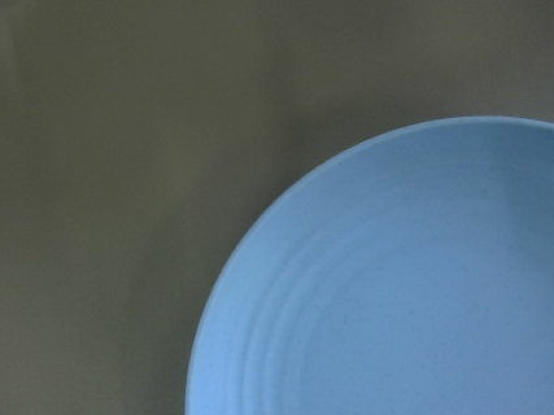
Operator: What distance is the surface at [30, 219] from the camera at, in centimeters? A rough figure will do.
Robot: ~25 cm
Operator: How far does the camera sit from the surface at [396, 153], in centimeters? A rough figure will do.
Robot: ~24 cm
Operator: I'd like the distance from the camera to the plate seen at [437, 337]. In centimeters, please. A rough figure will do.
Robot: ~26 cm
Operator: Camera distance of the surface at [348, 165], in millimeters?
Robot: ~234 mm
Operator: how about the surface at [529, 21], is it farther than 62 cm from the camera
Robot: nope
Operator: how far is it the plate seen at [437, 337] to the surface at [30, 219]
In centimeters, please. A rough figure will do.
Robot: ~18 cm
